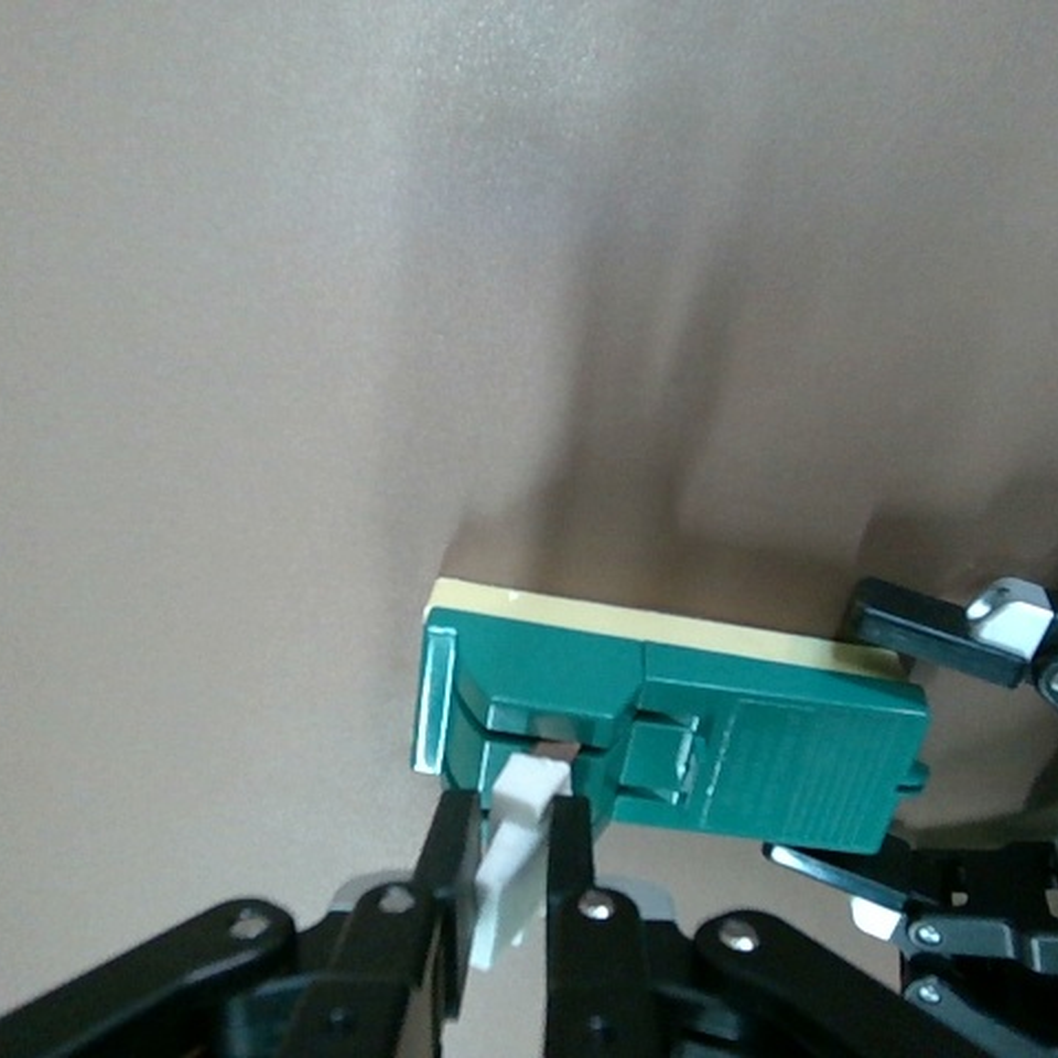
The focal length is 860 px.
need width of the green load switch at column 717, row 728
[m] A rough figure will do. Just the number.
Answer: 0.05
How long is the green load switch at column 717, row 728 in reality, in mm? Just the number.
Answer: 117
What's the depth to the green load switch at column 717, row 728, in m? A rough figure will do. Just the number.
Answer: 0.19
